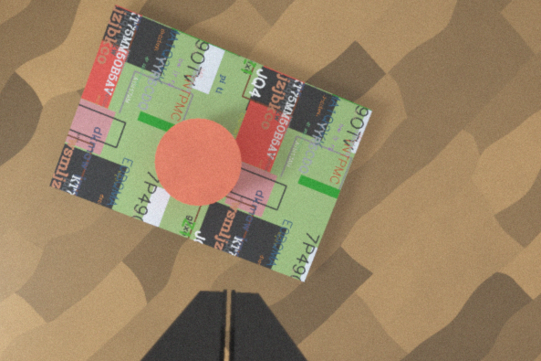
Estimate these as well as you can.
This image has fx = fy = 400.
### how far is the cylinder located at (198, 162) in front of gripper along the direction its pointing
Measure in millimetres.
177

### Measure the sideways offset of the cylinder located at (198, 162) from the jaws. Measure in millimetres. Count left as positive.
25

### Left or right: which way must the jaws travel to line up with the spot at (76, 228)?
left

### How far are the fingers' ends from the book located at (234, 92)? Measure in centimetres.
22.8

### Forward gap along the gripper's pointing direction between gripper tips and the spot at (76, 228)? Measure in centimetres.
19.0

